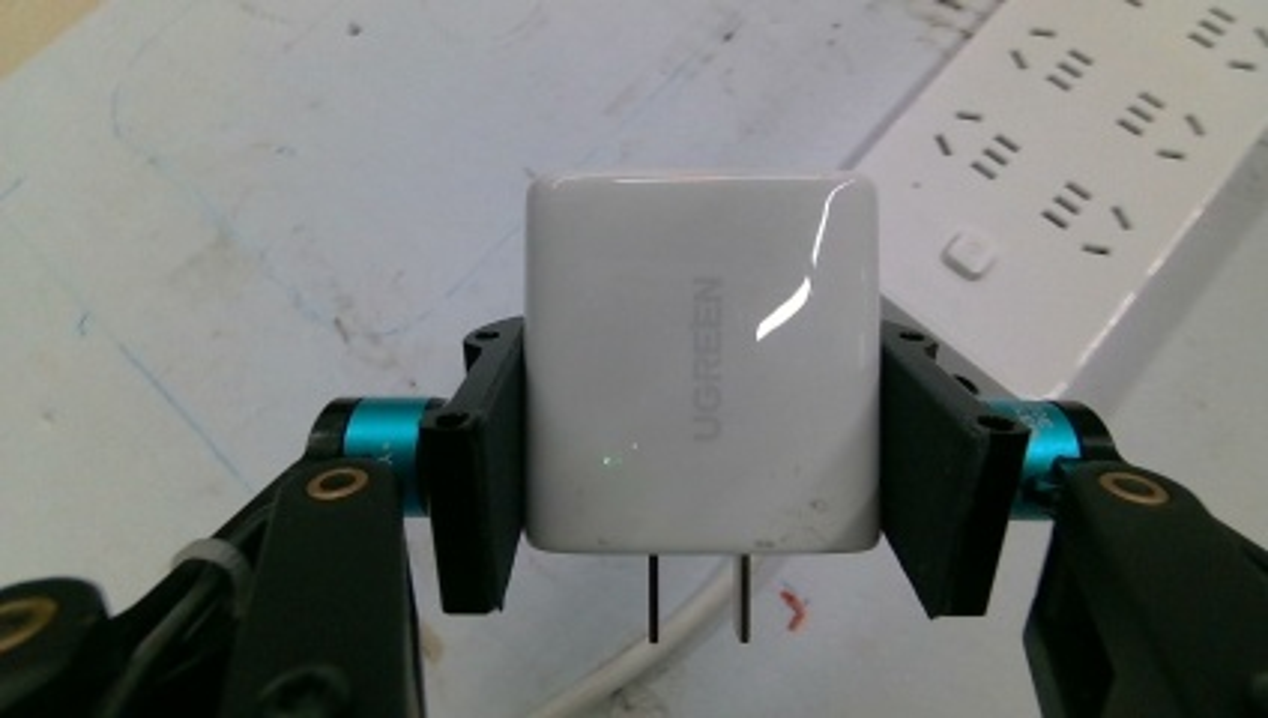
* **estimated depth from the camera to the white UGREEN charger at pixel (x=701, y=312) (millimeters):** 90
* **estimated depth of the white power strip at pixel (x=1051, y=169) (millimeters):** 198
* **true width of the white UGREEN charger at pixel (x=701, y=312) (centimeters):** 4.9
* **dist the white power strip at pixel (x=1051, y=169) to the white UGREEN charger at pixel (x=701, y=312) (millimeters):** 168
